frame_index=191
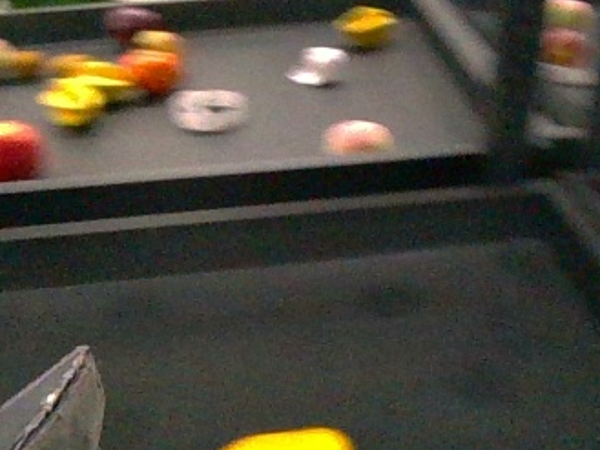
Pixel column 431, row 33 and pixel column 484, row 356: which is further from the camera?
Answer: pixel column 431, row 33
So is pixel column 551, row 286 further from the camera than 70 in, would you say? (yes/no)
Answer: no
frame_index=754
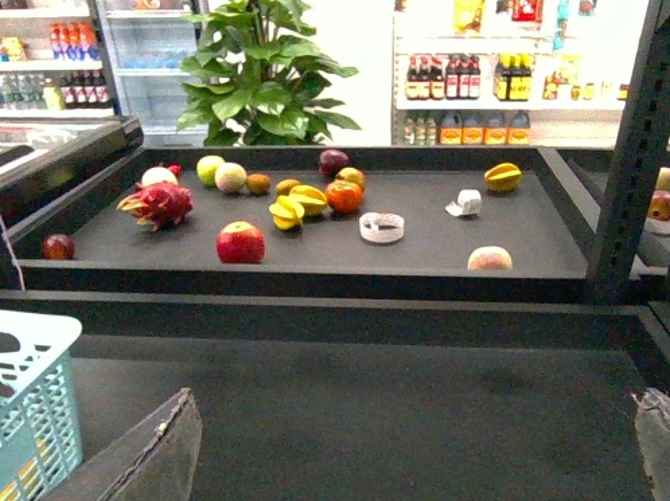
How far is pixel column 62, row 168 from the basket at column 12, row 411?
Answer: 36.8 in
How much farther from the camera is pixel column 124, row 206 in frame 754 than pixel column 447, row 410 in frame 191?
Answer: 22.4 in
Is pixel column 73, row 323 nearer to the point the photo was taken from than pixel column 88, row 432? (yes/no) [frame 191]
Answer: no
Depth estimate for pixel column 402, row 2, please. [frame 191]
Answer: 59.0 in
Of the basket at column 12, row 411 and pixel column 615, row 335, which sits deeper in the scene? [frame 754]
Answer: pixel column 615, row 335
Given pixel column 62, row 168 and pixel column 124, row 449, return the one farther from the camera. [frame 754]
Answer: pixel column 62, row 168
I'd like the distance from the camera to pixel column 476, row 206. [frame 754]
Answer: 48.9 in
